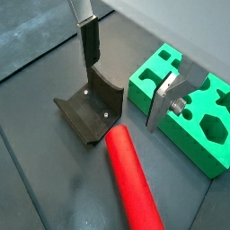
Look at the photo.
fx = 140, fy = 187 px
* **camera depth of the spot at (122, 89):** 11.2 inches
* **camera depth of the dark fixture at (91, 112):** 13.4 inches
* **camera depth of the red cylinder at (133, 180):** 9.1 inches
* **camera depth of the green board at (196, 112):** 11.4 inches
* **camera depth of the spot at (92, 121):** 13.0 inches
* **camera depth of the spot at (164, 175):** 11.1 inches
